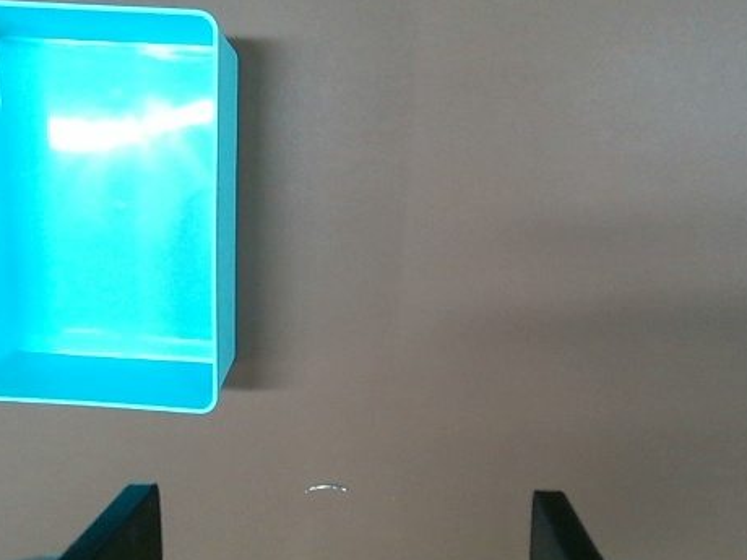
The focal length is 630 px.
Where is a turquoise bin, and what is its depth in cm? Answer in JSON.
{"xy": [77, 125], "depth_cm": 58.3}
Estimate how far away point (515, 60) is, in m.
0.57
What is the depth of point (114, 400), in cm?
53.8
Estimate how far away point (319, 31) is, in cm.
56.5
